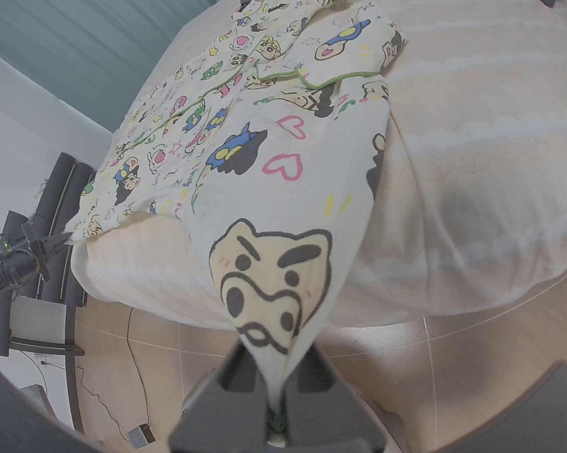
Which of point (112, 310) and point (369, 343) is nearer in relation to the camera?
point (369, 343)

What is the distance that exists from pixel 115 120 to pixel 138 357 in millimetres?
2088

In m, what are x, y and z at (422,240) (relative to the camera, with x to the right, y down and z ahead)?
(0.084, 0.010, 0.112)

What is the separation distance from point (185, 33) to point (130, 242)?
3.510 ft

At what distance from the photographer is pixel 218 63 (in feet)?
0.902

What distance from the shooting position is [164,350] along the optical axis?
2.325 feet

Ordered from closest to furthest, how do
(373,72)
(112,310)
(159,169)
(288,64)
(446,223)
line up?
(446,223) < (373,72) < (288,64) < (159,169) < (112,310)

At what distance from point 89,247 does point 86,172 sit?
5.948 feet

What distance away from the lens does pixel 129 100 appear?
4.502 ft

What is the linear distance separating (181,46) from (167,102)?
1.737 ft

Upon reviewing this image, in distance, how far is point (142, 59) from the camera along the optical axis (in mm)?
1066

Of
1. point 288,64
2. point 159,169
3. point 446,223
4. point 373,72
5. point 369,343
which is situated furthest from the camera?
point 369,343

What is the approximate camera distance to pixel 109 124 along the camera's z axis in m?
1.510

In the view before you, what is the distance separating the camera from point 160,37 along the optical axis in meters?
0.958

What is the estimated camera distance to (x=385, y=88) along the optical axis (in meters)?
0.127

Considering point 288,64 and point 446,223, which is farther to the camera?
point 288,64

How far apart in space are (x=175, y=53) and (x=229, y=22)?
31.6 centimetres

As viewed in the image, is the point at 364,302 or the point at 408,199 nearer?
the point at 408,199

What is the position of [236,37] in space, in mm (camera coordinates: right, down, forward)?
(-83, -347, 283)

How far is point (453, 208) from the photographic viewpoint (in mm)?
105

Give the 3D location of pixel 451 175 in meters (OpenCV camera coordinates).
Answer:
(0.105, -0.029, 0.106)

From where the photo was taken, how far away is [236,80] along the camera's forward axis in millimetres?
225

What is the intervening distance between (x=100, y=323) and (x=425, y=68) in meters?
1.753
